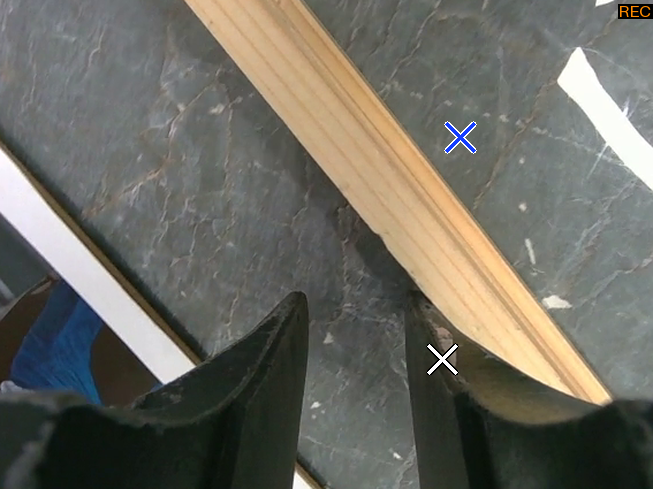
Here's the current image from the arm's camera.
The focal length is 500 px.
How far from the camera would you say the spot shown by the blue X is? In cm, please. 13 cm
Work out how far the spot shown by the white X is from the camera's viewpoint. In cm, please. 9 cm
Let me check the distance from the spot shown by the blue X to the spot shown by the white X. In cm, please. 7 cm
